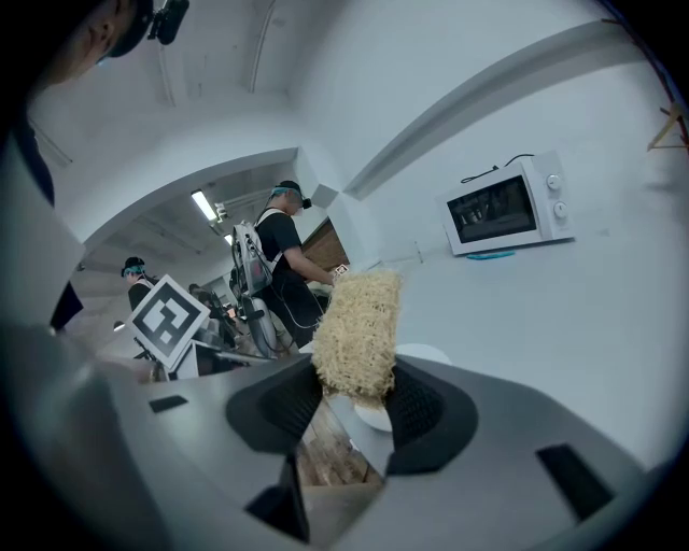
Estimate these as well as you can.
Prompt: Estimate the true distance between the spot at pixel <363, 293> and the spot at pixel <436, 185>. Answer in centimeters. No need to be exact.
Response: 118 cm

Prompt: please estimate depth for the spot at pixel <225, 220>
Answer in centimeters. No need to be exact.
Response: 372 cm

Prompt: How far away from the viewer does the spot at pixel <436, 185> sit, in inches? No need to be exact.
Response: 36 in

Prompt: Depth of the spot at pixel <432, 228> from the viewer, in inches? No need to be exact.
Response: 43 in

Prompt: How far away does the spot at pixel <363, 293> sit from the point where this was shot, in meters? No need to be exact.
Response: 0.11 m

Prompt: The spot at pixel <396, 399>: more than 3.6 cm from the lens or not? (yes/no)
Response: yes

